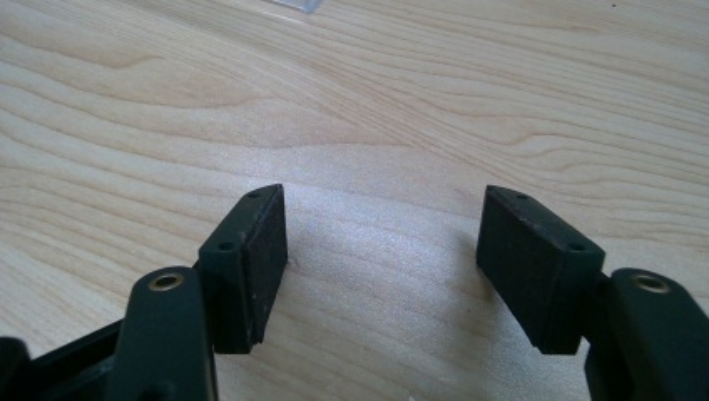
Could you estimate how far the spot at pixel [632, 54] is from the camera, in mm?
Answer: 155 mm
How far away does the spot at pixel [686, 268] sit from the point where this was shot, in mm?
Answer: 112 mm
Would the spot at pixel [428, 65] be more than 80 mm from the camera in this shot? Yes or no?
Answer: yes
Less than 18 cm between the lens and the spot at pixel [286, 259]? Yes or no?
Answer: yes
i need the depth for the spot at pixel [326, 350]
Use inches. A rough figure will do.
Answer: 4 in
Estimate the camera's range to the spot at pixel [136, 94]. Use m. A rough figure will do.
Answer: 0.14 m
